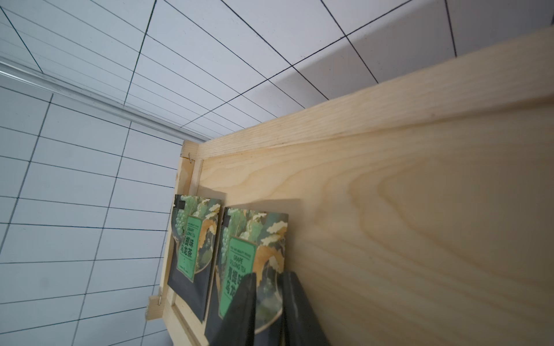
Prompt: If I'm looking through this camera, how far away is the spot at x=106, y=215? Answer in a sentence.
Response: I'd estimate 553 millimetres.

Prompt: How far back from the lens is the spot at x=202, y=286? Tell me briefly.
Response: Estimated at 158 millimetres.

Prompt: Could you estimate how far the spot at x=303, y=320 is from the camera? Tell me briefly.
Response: Maybe 64 millimetres.

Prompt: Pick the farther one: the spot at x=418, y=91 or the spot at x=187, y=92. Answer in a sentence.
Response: I'd go with the spot at x=187, y=92.

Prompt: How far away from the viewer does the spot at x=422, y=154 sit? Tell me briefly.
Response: Estimated at 69 millimetres.

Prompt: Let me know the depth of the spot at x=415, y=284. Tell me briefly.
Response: 63 millimetres.

